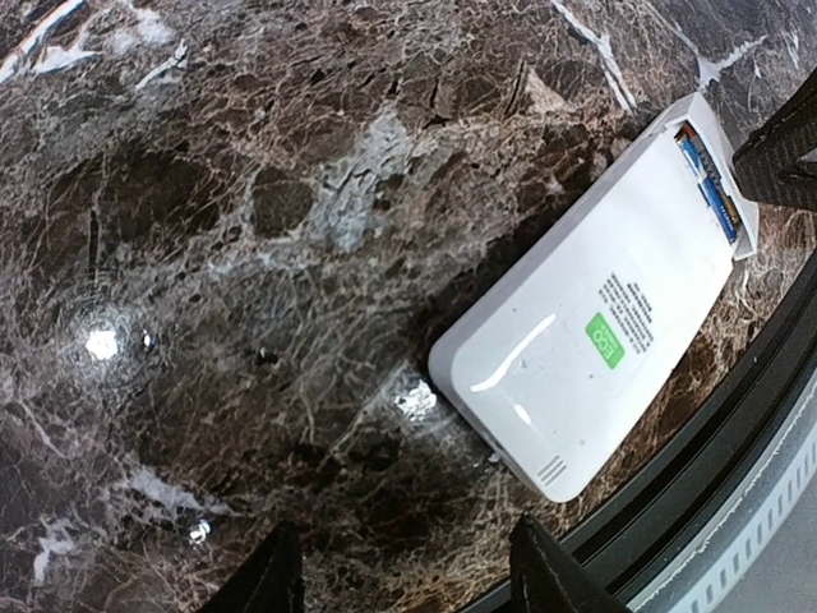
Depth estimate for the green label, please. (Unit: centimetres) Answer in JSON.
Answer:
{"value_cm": 10.2}
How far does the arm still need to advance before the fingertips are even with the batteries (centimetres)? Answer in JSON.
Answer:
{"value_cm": 6.2}
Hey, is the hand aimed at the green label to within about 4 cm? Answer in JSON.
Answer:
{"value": false}
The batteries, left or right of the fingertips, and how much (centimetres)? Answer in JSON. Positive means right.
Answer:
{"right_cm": 10.3}
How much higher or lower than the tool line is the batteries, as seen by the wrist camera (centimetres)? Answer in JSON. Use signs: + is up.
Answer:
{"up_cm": 7.9}
